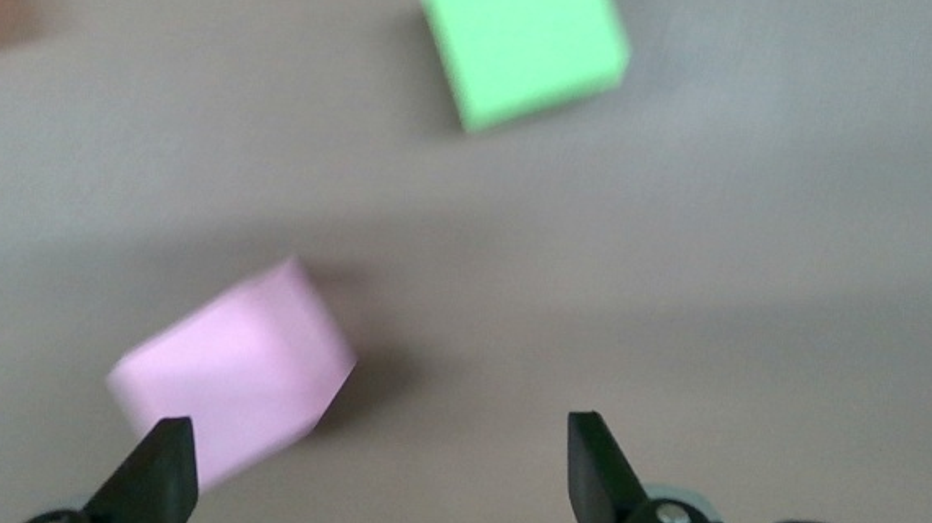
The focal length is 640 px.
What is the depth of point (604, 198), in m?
0.278
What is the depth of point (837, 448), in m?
0.274
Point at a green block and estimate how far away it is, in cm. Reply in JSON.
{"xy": [517, 2], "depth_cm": 21.9}
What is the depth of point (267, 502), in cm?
29.8
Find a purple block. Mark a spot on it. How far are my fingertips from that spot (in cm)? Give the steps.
Where the fingertips would meet: pixel (384, 422), depth: about 16.4 cm
Purple block: pixel (255, 365), depth: about 23.4 cm
Ahead = object depth - fingertip depth = 23.4 - 16.4 = 7.0 cm
Right of the fingertips: about -5.2 cm
Down from the fingertips: about 0.5 cm
Straight-line distance = sqrt(ahead^2 + right^2 + down^2) = sqrt(7.0^2 + (-5.2)^2 + 0.5^2) = 8.7 cm
